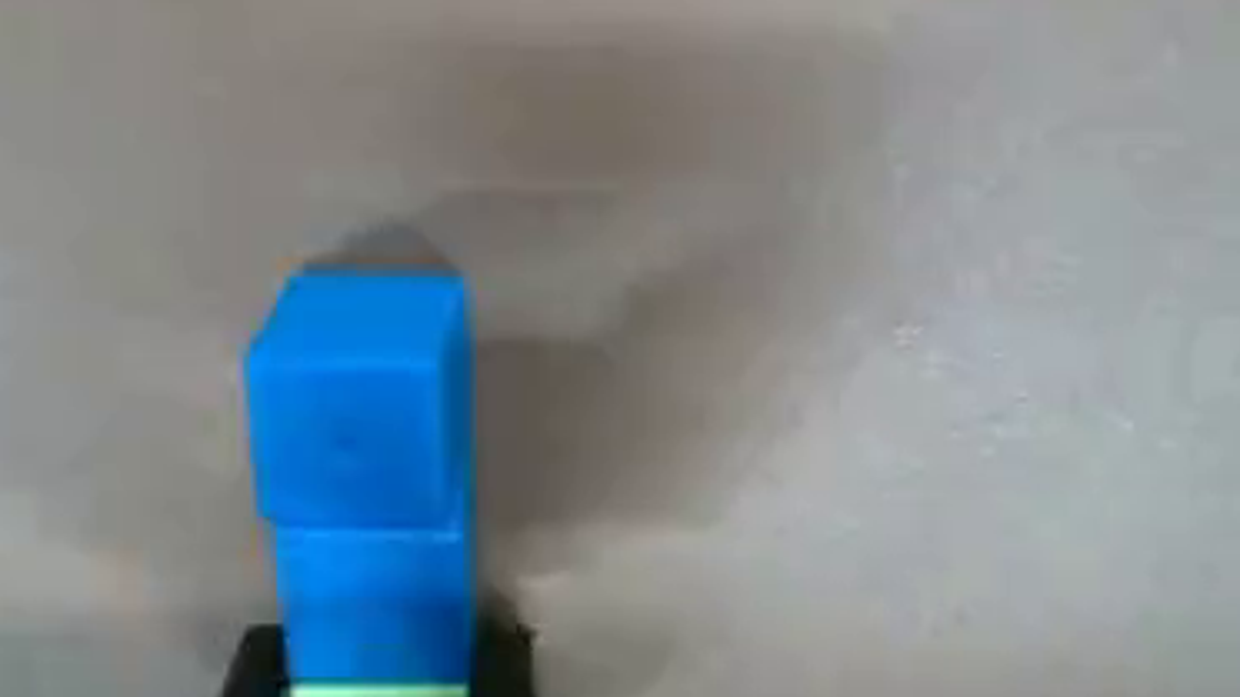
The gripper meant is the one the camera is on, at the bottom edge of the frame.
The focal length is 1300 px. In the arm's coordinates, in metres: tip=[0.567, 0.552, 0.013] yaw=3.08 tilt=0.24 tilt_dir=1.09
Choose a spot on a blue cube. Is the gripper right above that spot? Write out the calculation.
Blue cube: at (365, 348)
Spot straight below the gripper: (397, 681)
Error right in the image ≈ 0.002 m
Error up in the image ≈ 0.052 m
Image right, in the arm's axes = (cos(yaw), sin(yaw)) = (cos(3.08), sin(3.08)) = (-0.998, 0.062)
Image up, in the arm's axes = (-sin(yaw), cos(yaw)) = (-0.062, -0.998)
Move = error right × image right + error up × image up = 0.002 × (-0.998, 0.062) + 0.052 × (-0.062, -0.998) = (-0.005, -0.052) m
Target = tip + move = (0.567, 0.552) + (-0.005, -0.052) = (0.562, 0.500) m
Length of the move = √((-0.005)² + (-0.052)²) = 0.052 m
Lined up (within 0.02 m)? 0.052 ≥ 0.02, so no
